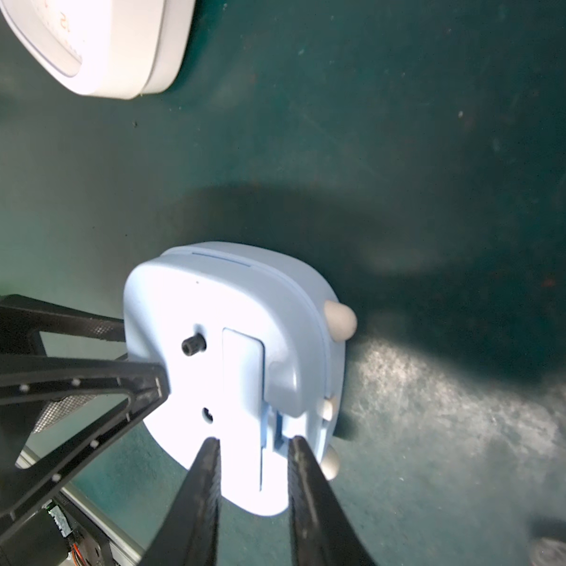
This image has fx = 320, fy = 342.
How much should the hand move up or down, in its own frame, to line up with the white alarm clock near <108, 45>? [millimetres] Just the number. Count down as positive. -106
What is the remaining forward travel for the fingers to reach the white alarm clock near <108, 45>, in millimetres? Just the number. 68
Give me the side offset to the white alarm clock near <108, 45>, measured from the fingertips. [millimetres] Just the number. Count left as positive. 48
